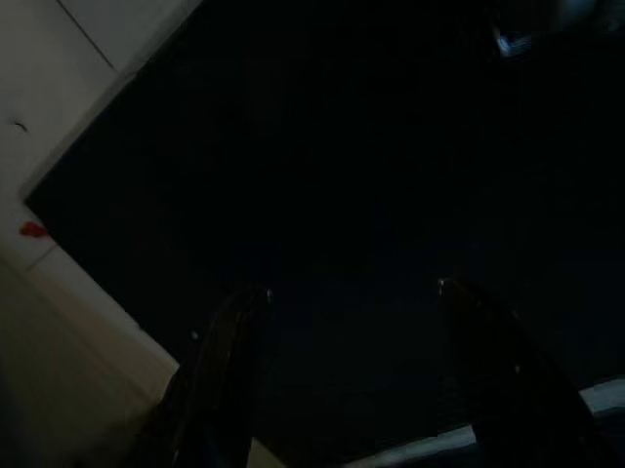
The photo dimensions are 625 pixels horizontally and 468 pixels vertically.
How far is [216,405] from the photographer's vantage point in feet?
0.220

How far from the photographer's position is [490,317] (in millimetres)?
85

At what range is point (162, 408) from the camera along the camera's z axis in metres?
0.066

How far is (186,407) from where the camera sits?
65 mm

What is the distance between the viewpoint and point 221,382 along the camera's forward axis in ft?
0.231

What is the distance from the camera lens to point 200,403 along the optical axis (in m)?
0.066
